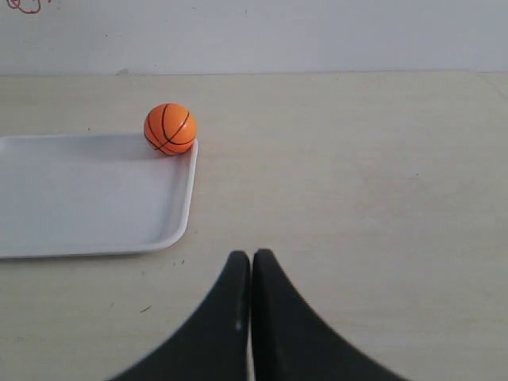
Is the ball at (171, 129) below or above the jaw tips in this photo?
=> Above
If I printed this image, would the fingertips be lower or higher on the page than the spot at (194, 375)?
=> Higher
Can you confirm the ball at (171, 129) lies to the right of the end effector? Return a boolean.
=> False
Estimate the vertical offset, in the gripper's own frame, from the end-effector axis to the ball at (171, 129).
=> Down by 3.1 cm
